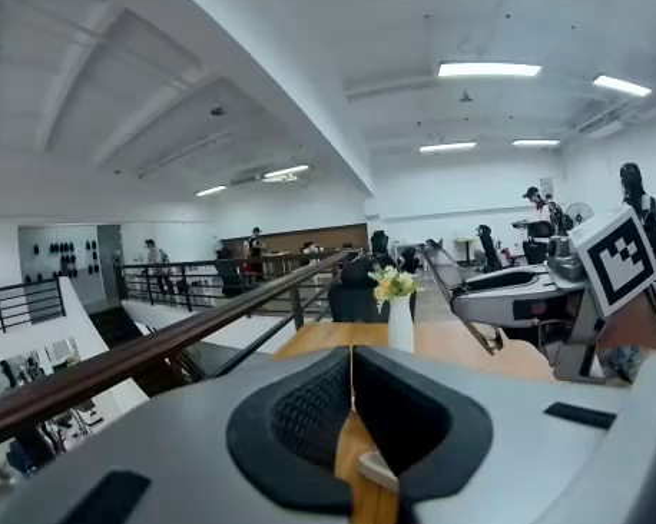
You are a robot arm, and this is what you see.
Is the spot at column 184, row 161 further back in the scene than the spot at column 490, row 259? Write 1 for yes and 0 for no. 1
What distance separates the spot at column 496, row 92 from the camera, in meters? 2.51
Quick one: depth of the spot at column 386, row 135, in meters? 4.36
